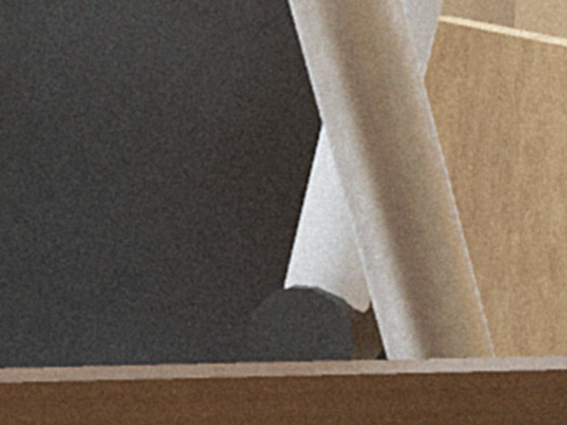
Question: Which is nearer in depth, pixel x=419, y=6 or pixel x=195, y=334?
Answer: Pixel x=419, y=6

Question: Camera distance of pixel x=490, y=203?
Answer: 1.60m

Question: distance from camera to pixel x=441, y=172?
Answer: 1.00m

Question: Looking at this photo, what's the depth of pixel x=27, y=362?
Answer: 1.67m

